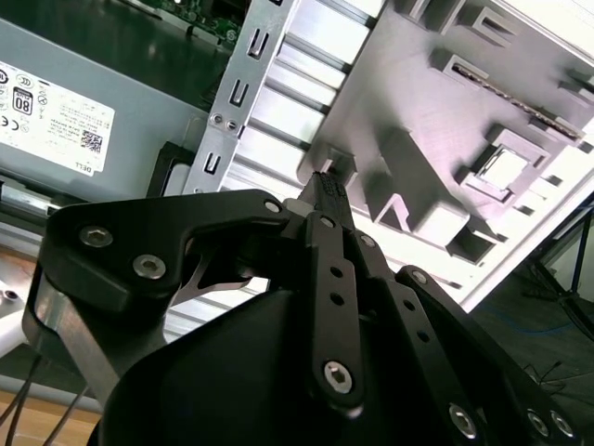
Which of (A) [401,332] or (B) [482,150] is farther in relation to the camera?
(B) [482,150]

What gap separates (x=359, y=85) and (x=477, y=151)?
13.3 cm

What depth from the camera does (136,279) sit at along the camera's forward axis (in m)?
0.072

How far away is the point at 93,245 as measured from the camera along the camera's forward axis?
0.074m

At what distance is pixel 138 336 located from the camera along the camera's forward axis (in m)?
0.073

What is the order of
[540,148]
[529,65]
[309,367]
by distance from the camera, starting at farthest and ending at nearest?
[540,148], [529,65], [309,367]

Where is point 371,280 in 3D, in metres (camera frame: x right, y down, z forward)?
(0.022, 0.017, 0.107)

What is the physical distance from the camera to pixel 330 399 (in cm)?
6.0

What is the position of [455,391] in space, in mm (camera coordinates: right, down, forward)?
(31, 34, 72)

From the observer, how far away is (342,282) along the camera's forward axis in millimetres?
92

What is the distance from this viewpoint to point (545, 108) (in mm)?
326

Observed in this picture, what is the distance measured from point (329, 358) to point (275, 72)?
0.296 metres

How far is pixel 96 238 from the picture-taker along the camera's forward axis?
7.6 cm

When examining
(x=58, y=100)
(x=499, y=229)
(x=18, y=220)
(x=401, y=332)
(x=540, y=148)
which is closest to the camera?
(x=401, y=332)

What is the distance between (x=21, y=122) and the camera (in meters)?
0.183

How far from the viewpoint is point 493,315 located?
1.669 m

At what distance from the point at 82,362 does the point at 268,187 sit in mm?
315

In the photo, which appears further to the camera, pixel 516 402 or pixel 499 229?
pixel 499 229

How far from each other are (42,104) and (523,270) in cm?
169.5

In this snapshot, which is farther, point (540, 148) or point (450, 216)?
point (540, 148)

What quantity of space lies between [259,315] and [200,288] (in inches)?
1.55

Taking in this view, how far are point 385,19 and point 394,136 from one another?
98mm

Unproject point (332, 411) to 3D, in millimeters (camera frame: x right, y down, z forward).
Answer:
(6, 31, 60)
